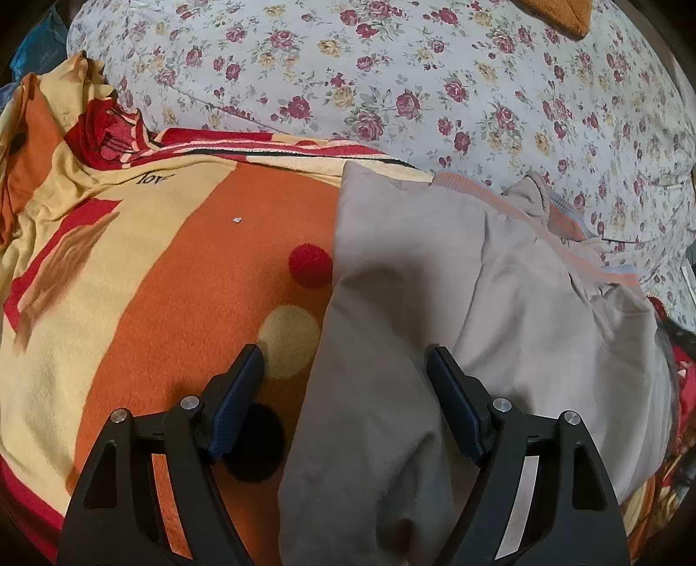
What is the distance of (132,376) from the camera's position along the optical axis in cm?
9.3

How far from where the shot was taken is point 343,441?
0.086 m

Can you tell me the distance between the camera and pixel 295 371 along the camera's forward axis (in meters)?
0.118

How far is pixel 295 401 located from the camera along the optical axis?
0.357ft

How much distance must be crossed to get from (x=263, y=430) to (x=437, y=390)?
74 millimetres

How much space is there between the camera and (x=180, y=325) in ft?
0.380

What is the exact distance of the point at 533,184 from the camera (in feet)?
0.736

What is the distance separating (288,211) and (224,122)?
16.7cm

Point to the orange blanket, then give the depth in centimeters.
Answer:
(183, 278), 13.2 centimeters

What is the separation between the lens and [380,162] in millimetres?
243

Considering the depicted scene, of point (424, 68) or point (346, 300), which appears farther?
point (424, 68)

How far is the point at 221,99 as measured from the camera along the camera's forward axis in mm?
223

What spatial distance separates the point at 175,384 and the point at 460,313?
0.459 ft

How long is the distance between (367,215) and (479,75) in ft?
0.759

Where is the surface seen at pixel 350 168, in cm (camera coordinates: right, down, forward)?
(0.5, -9.4, 20.1)

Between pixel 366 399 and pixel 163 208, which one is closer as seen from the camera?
pixel 366 399

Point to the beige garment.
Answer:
(457, 278)

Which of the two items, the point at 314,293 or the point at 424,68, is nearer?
the point at 314,293

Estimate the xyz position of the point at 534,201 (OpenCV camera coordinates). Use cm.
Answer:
(20.4, -9.0, 22.6)
